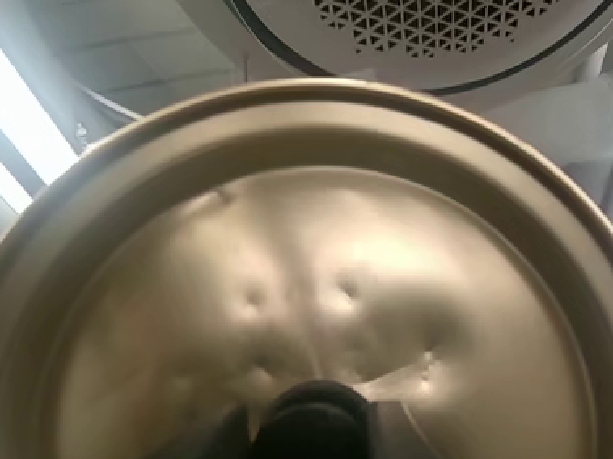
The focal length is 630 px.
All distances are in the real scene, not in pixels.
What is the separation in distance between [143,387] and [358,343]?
0.051 metres

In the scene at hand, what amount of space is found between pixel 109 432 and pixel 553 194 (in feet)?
0.384

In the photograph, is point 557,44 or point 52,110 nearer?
point 557,44

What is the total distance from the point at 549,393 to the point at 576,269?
0.030 meters

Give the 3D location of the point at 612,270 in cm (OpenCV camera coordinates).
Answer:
(7.0, 0.9, 13.6)

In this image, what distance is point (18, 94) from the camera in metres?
1.181

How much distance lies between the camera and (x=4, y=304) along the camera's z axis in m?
0.149

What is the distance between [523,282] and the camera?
0.472ft

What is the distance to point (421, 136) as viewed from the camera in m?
0.145

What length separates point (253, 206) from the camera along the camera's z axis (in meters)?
0.153

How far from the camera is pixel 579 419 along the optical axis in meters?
0.137

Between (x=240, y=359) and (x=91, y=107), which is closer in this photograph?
(x=240, y=359)

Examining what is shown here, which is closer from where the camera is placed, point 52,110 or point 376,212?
point 376,212

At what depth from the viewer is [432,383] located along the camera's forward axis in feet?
0.469

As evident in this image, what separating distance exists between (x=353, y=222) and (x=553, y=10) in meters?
1.065

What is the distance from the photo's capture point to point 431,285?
14.6 centimetres

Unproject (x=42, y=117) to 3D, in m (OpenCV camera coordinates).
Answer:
(-0.473, -0.200, 1.231)

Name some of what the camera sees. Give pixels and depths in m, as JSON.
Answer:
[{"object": "gold lid", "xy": [327, 277], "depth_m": 0.150}]
